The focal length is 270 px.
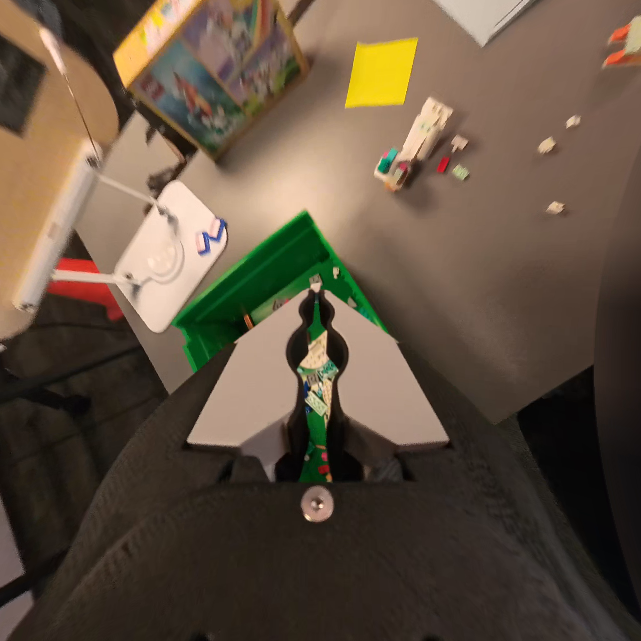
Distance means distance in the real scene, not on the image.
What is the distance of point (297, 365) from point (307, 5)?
1.807ft

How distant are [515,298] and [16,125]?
527mm

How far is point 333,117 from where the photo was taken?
37.1 centimetres

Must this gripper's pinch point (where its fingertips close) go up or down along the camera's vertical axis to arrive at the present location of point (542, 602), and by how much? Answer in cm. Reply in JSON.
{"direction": "down", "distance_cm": 5.7}

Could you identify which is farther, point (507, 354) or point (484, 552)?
point (507, 354)

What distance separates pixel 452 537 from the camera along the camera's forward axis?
0.151 feet

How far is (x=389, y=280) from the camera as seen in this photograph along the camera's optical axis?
0.341 m

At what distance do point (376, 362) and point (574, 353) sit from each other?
307mm

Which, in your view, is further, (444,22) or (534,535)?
(444,22)

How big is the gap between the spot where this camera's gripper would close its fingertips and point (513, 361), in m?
0.261

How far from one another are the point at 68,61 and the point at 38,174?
11.1 centimetres

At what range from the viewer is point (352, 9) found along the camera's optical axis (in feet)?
1.198

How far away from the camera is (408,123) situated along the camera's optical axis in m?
0.337

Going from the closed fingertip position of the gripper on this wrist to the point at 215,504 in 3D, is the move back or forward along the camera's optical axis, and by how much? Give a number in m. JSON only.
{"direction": "back", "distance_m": 0.102}

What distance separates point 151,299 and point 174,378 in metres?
0.145

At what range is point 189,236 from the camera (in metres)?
0.448

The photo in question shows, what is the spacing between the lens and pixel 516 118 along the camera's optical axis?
0.978 feet

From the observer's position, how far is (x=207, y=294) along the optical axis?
0.311m

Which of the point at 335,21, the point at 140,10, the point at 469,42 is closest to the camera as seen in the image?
the point at 469,42

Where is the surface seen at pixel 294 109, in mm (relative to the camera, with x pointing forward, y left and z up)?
(391, 37, 307)

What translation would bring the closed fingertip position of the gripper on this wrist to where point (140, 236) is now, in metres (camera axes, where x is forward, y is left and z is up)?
(0.331, 0.323, 0.136)

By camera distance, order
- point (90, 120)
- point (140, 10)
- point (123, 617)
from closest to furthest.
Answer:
point (123, 617) < point (90, 120) < point (140, 10)

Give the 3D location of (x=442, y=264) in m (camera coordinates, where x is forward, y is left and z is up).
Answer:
(0.321, -0.146, 0.067)

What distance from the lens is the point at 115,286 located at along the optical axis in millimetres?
514

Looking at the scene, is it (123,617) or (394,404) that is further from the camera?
(394,404)

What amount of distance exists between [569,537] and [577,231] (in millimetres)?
349

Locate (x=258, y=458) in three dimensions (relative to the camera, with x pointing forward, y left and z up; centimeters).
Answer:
(6.5, 1.5, -3.3)
